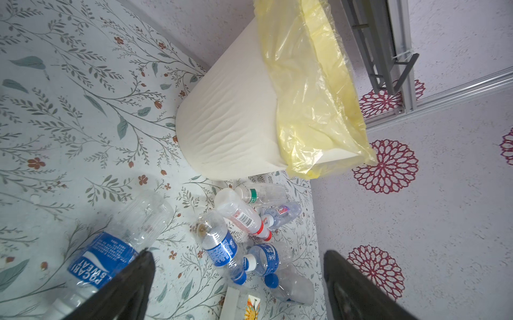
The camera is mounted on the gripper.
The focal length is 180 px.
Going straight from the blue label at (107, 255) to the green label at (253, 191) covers 0.32 metres.
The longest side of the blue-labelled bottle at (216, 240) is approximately 0.16 metres.
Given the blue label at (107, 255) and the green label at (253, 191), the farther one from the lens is the green label.
